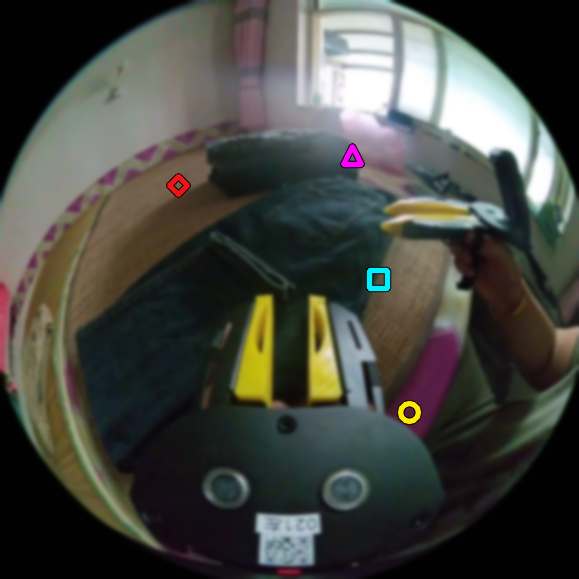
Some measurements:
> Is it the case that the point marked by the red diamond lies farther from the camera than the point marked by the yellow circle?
Yep
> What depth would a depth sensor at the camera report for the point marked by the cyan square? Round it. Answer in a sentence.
The distance between the camera and the point marked by the cyan square comes out to 24 centimetres.
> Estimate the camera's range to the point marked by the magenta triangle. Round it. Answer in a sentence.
Looking through the camera, the point marked by the magenta triangle is about 64 centimetres away.
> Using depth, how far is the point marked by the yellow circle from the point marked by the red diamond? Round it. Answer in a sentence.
As the crow flies, the point marked by the yellow circle to the point marked by the red diamond is 87 centimetres.
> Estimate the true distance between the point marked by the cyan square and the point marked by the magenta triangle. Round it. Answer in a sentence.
The actual distance between the point marked by the cyan square and the point marked by the magenta triangle is close to 79 centimetres.
